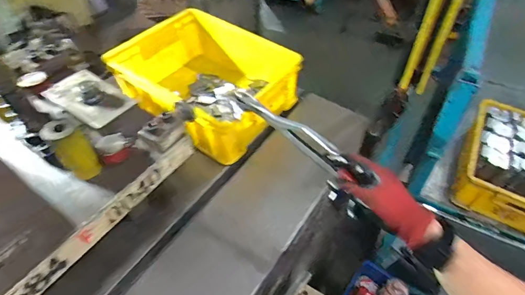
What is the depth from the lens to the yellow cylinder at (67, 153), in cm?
49.0
